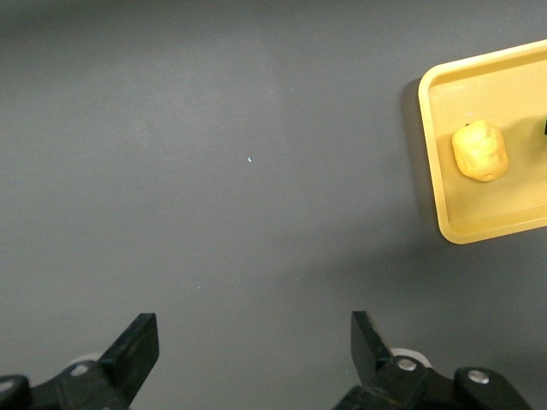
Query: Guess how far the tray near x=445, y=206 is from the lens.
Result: About 19.6 inches.
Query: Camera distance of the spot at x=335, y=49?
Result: About 19.0 inches.
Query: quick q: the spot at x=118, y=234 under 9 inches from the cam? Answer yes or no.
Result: No.
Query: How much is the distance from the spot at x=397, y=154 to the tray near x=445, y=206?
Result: About 4.2 inches.
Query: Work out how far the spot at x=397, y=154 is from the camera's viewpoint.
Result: About 19.9 inches.
